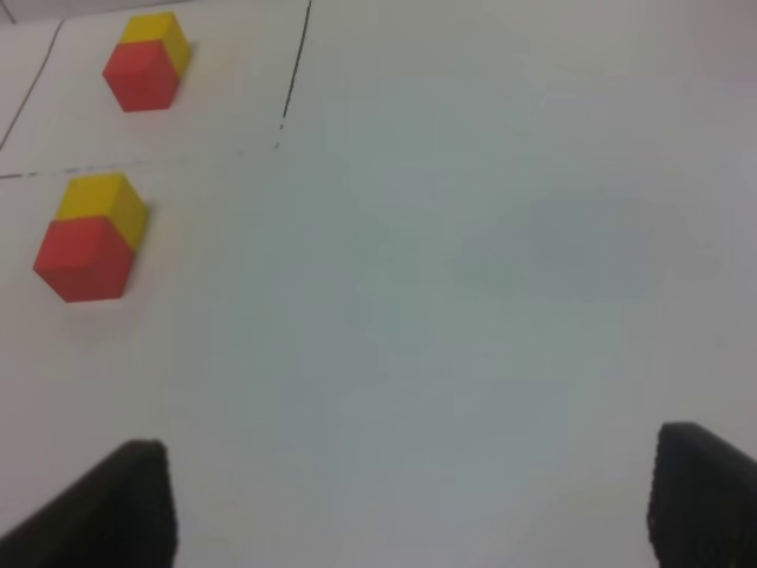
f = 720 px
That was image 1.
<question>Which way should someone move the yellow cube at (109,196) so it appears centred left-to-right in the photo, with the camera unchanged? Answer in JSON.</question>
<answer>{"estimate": "right"}</answer>
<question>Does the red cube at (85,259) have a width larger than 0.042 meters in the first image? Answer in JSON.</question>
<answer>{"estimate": true}</answer>
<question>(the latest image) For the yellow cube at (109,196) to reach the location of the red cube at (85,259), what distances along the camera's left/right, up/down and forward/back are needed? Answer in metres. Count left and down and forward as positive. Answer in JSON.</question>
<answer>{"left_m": 0.003, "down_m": 0.043, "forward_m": -0.030}</answer>
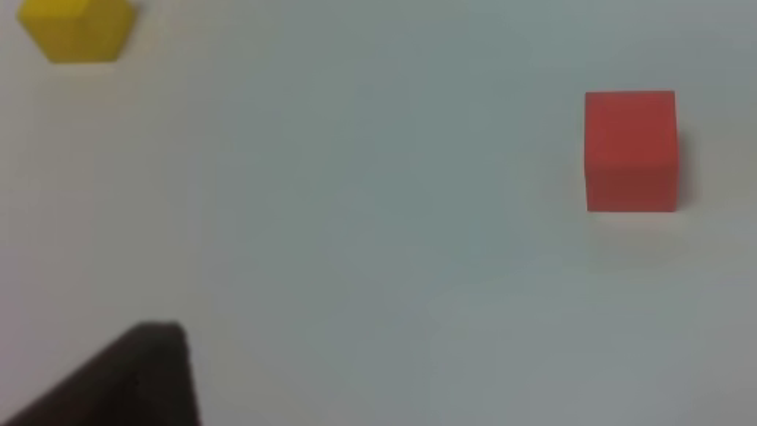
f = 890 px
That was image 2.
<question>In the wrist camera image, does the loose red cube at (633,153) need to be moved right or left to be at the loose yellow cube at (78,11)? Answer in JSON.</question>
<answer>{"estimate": "left"}</answer>
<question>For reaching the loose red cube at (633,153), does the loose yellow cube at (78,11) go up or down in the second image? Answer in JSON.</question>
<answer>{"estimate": "down"}</answer>
